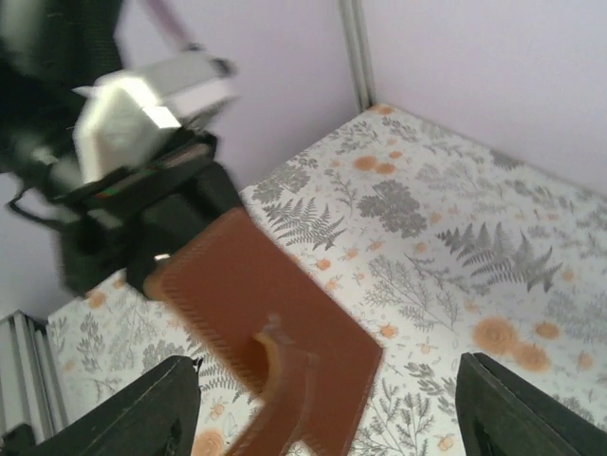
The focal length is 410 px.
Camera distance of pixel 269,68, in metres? 0.696
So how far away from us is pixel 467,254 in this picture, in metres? 0.524
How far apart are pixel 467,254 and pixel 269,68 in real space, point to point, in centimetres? 44.3
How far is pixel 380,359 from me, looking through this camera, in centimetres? 19.9
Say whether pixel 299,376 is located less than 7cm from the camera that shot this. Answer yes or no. no
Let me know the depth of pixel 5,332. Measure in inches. 25.3
